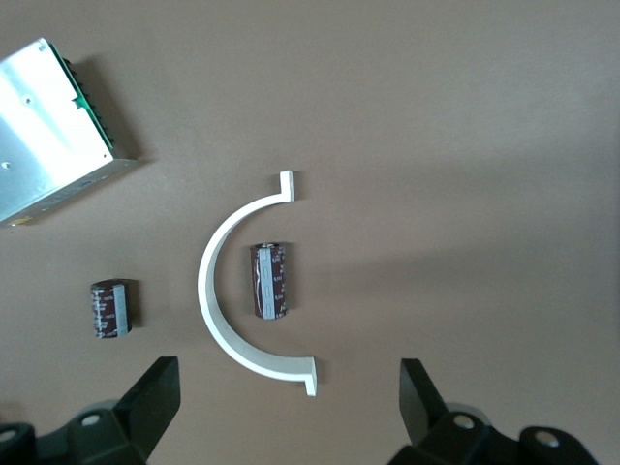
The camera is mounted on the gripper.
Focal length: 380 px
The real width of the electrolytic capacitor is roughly 3 centimetres.
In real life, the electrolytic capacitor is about 6 centimetres long.
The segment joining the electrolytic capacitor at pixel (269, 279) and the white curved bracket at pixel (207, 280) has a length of 6 centimetres.
